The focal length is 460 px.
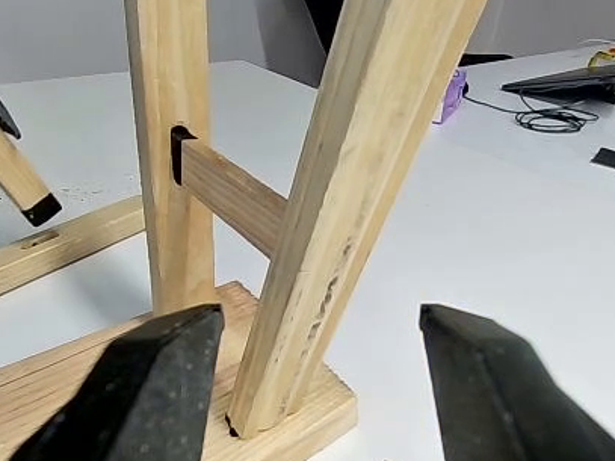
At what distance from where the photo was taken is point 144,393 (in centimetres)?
6.5

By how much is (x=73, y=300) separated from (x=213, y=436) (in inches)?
6.97

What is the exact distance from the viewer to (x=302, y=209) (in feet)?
0.473

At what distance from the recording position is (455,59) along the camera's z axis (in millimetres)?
126

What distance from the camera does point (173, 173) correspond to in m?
0.242

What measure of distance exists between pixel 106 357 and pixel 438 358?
6.1cm

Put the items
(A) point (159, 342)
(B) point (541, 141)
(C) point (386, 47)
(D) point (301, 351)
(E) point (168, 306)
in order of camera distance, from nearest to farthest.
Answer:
(A) point (159, 342) < (C) point (386, 47) < (D) point (301, 351) < (E) point (168, 306) < (B) point (541, 141)

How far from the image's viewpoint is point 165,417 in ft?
0.231

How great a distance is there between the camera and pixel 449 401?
80 mm

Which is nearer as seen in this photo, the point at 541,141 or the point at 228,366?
the point at 228,366

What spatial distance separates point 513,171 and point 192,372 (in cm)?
53.5

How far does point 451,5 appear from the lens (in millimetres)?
115

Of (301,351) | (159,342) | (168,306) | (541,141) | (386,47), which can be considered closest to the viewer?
(159,342)

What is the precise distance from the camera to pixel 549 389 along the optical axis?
0.061 metres

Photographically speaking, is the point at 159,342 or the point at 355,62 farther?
the point at 355,62

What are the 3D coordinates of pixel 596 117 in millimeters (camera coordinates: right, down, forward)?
(465, -181, 738)

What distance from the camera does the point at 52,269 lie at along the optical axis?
357mm

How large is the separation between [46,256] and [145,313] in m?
0.108

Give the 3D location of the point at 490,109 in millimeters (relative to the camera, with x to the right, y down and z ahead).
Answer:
(298, -195, 757)

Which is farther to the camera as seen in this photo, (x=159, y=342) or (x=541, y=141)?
(x=541, y=141)

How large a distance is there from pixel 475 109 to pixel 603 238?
398 mm

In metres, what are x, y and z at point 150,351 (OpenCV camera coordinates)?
(-0.025, 0.019, 0.073)

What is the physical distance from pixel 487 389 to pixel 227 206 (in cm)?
16.1
